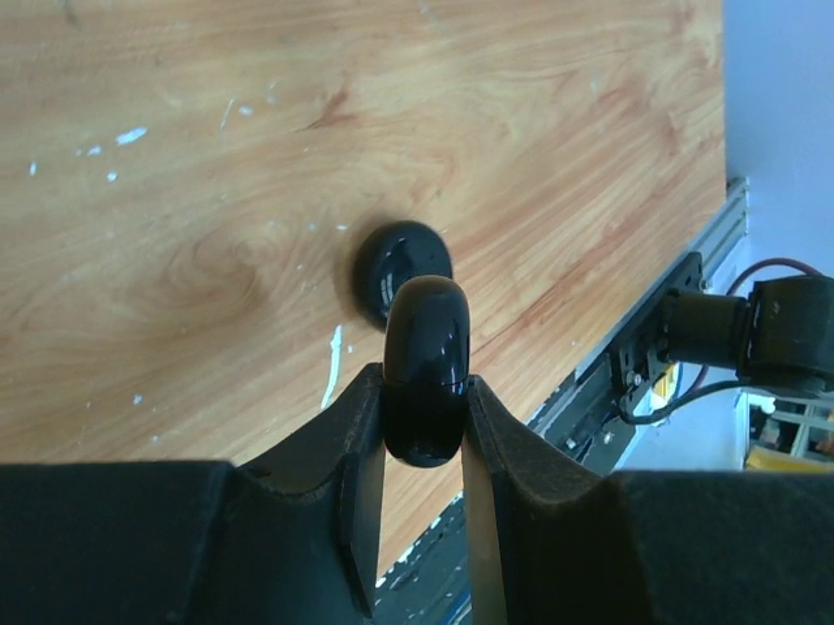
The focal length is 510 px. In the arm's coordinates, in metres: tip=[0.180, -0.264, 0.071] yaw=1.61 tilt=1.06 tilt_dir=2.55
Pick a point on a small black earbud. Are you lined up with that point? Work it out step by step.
Small black earbud: at (426, 332)
Where the gripper would land if lowered vertically: (300, 352)
Offset right in the image ~ -0.023 m, ignoring height (the point only appears right of the landing spot because of the viewpoint)
Offset up in the image ~ 0.018 m
Image right, in the arm's axes = (cos(yaw), sin(yaw)) = (cos(1.61), sin(1.61)) = (-0.039, 0.999)
Image up, in the arm's axes = (-sin(yaw), cos(yaw)) = (-0.999, -0.039)
Move = offset right * image right + offset up * image up = -0.023 * (-0.039, 0.999) + 0.018 * (-0.999, -0.039) = (-0.017, -0.024) m
New position = tip + move = (0.180, -0.264) + (-0.017, -0.024) = (0.163, -0.288) m
Length of the move = sqrt((-0.017)**2 + (-0.024)**2) = 0.029 m
Lined up (within 0.02 m)? 0.029 >= 0.02, so no
